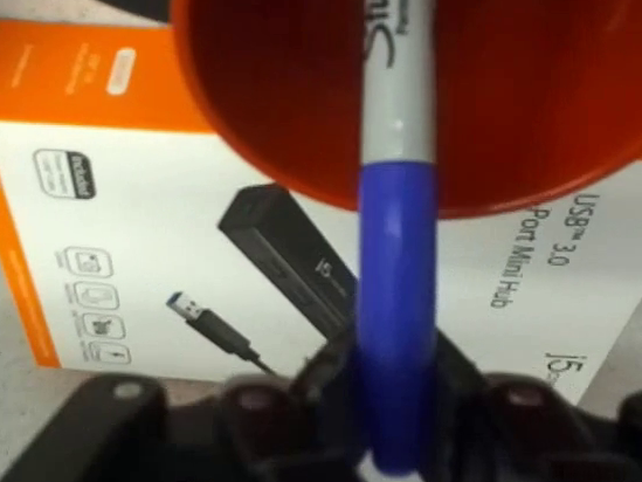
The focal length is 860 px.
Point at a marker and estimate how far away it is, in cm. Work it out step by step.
Position in the image: (397, 257)
Edges: (360, 150), (434, 151)
Size in pixels = sqrt((434 - 360)^2 + (151 - 150)^2) = 74 px
Real size ≈ 1.3 cm
Depth = focal length * real size / size in pixels = 860 * 1.3 / 74 = 15.1 cm
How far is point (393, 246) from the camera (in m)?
0.151
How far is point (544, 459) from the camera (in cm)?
10.7
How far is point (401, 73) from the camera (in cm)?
15.2
